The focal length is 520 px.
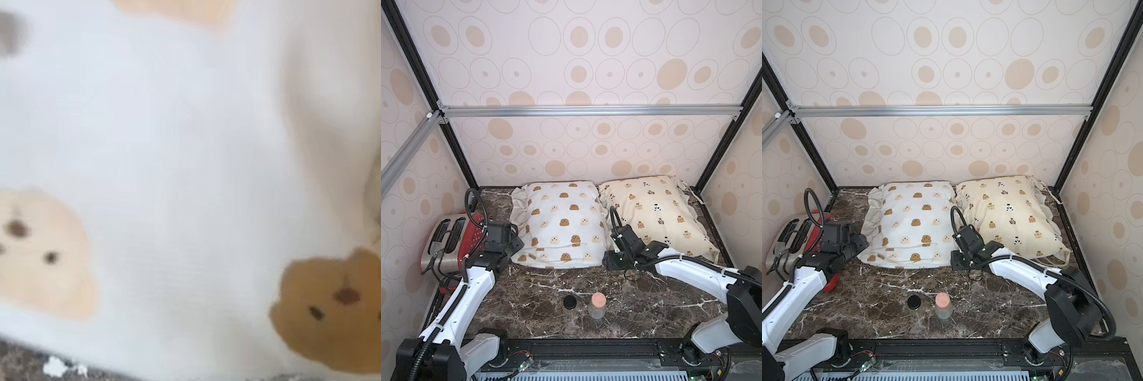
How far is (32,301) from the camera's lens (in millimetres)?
145

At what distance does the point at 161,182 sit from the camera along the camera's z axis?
11.9 cm

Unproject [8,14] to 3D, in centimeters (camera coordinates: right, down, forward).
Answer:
(-3.9, -3.6, 12.8)

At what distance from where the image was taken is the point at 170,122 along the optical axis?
116 millimetres

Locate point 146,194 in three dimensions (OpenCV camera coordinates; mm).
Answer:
(-9, 1, 121)

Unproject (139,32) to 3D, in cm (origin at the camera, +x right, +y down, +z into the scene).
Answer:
(-1.0, -3.1, 11.6)

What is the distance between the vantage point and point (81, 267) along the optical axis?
134 millimetres

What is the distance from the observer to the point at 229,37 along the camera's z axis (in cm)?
10.7

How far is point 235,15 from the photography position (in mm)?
106

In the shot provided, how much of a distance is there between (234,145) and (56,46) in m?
0.047

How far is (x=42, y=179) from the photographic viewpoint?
135mm

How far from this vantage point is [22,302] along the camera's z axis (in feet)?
0.482

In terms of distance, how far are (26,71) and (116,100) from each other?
0.023 metres

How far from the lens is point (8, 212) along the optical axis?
0.460ft
